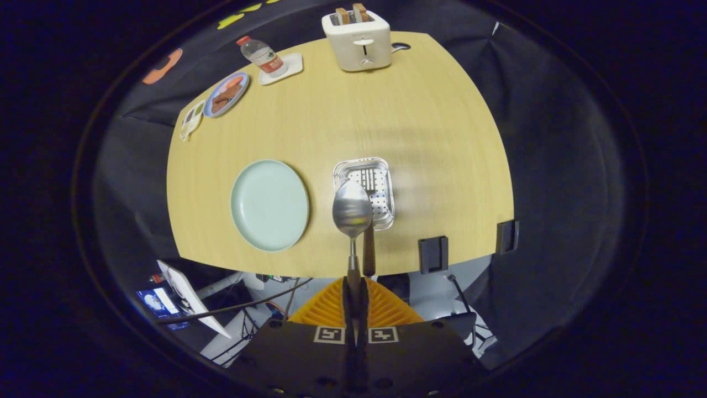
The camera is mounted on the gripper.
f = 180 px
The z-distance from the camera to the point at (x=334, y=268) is thirty-five centimetres.
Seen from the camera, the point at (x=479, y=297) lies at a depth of ninety-four centimetres.
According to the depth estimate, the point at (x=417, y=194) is thirty-two centimetres from the camera.
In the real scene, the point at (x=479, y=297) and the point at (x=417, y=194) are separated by one hundred thirty-six centimetres, point to point.
